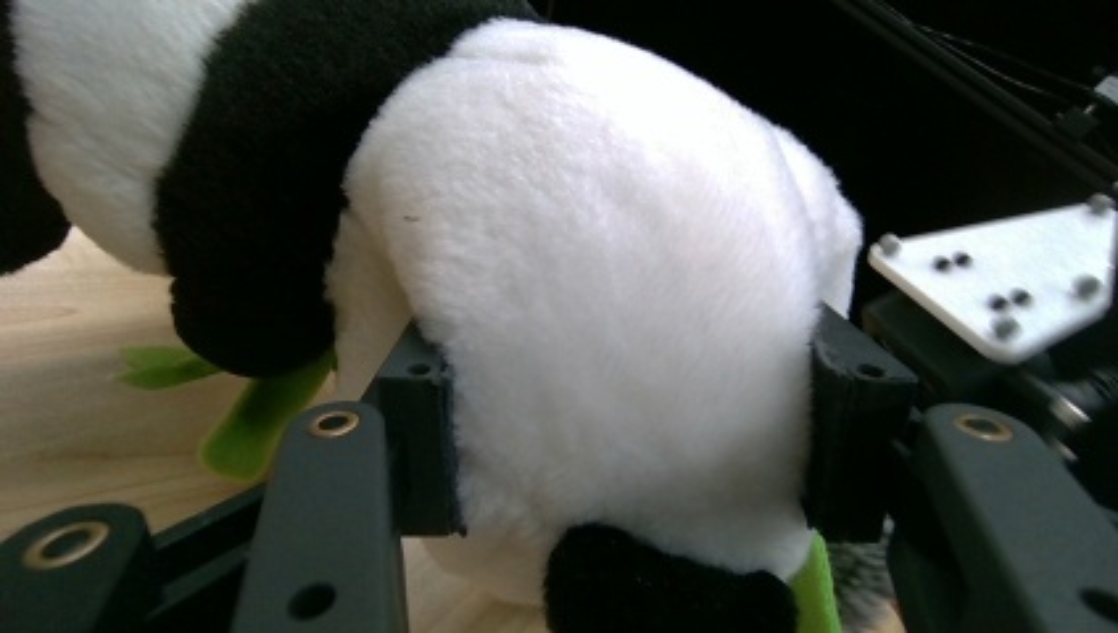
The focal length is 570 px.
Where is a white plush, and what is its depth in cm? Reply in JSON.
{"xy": [615, 230], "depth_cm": 7.8}
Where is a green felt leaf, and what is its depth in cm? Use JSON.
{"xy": [238, 447], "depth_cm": 17.2}
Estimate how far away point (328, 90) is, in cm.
9.5
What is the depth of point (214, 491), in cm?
19.3
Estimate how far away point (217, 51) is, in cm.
10.7
